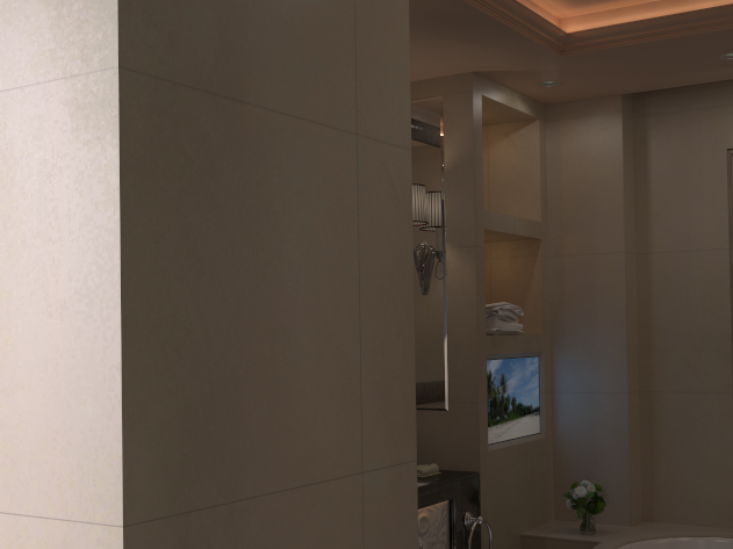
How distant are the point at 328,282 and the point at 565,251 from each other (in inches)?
123

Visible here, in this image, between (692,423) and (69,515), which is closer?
(69,515)

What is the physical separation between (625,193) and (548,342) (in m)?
0.78

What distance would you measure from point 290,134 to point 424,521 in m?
2.28

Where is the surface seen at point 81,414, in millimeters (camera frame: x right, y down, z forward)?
(-401, 198, 1457)

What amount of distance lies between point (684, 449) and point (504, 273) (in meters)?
1.15

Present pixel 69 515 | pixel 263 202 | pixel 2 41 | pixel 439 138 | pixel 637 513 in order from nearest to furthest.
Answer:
pixel 69 515
pixel 2 41
pixel 263 202
pixel 439 138
pixel 637 513

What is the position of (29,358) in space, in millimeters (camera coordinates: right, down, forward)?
(-494, 123, 1521)

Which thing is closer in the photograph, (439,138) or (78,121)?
(78,121)

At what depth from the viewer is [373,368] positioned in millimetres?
1957

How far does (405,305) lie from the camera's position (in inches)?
81.4

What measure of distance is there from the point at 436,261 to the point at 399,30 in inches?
89.2

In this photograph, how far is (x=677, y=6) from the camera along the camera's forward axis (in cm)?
380

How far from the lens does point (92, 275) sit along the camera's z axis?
1456 millimetres

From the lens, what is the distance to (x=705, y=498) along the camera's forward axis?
455cm

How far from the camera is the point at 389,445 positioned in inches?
78.5

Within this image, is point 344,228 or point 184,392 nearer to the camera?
point 184,392

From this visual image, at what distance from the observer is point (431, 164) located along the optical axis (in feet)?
14.2

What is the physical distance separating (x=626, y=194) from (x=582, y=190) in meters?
0.20

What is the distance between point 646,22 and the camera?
3813 millimetres

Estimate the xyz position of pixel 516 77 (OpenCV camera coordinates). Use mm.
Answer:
(632, -831, 4357)

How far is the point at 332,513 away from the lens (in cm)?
182

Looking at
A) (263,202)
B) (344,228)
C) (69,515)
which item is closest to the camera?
(69,515)
